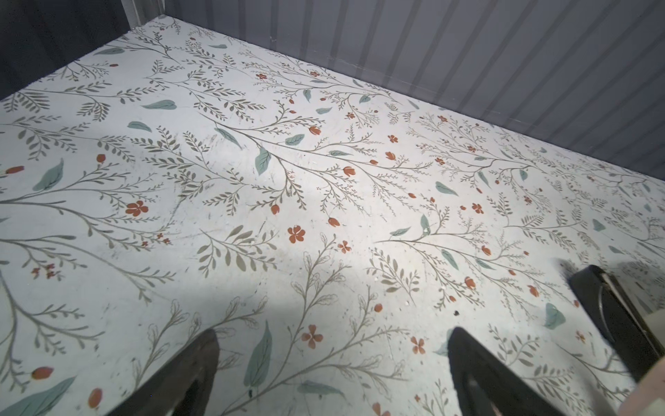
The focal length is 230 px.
<question>Could you tell me how far apart the surface at (x=231, y=92) and the surface at (x=362, y=290) really are (cm)?</question>
<answer>28.3</answer>
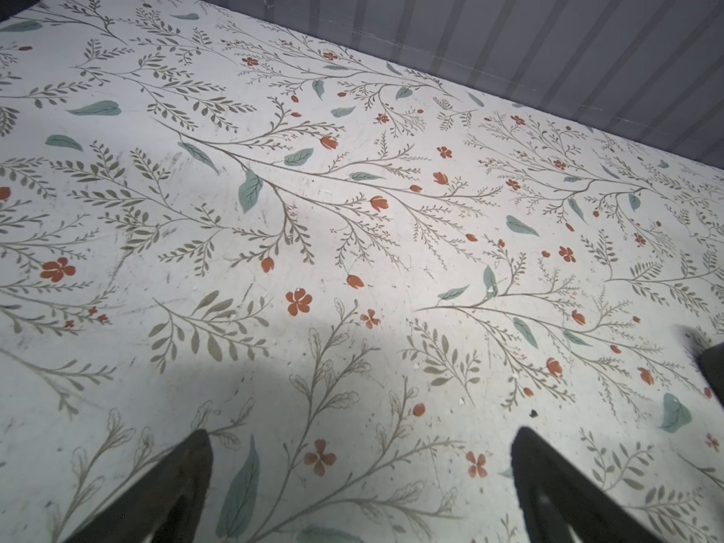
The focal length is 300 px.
<question>Could you tell me how far apart the surface at (x=75, y=479) and the surface at (x=128, y=298) really are (cm)?</question>
<answer>7.8</answer>
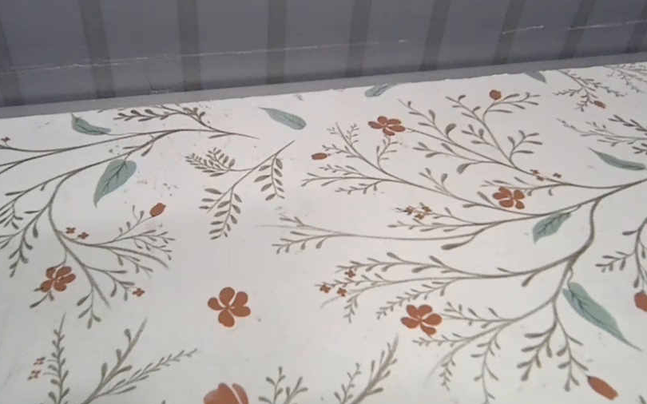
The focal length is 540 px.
<question>Could you tell me how far apart the surface at (x=184, y=363) and the surface at (x=227, y=292) really are (cm)?</question>
<answer>3.4</answer>
